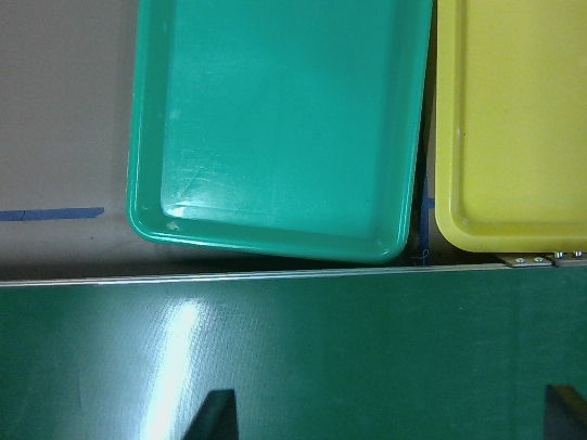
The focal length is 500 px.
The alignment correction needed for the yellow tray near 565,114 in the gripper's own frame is 18 cm to the right and 12 cm up.
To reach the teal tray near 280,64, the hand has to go left.
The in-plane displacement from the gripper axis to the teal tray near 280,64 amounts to 8 cm to the left and 16 cm up.
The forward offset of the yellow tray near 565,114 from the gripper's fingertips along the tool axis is 31 cm.
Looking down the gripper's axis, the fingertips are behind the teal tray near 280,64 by 32 cm.
